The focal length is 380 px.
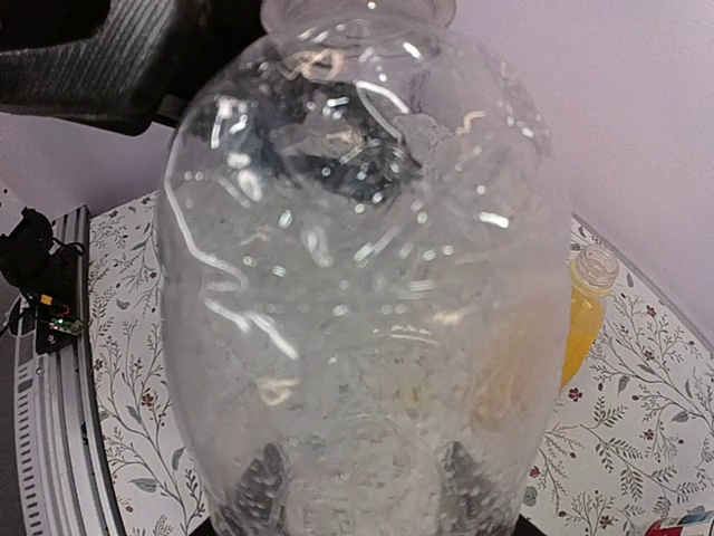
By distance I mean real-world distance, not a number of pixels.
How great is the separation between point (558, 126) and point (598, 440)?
0.458 metres

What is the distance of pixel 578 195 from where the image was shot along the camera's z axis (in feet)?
1.763

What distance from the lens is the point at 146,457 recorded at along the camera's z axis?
30.9 cm

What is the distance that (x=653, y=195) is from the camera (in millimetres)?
414

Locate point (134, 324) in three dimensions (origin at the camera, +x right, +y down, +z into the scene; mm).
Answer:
(-278, 72, 414)

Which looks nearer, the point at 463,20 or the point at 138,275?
the point at 138,275

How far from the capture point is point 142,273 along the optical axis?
0.471 meters

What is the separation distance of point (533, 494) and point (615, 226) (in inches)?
16.37

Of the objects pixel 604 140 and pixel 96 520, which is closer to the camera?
pixel 96 520

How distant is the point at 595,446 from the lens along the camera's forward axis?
30.8 cm

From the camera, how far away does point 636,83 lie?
1.210 feet

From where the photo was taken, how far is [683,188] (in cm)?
36.7

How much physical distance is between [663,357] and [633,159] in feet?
0.893

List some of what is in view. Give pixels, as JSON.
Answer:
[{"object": "clear unlabelled bottle", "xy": [357, 280]}]

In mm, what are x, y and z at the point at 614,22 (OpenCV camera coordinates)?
(339, -322, 353)

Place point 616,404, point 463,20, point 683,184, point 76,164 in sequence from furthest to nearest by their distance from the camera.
1. point 463,20
2. point 76,164
3. point 683,184
4. point 616,404

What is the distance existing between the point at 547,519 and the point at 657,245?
40.6cm

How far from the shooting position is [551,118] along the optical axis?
525mm
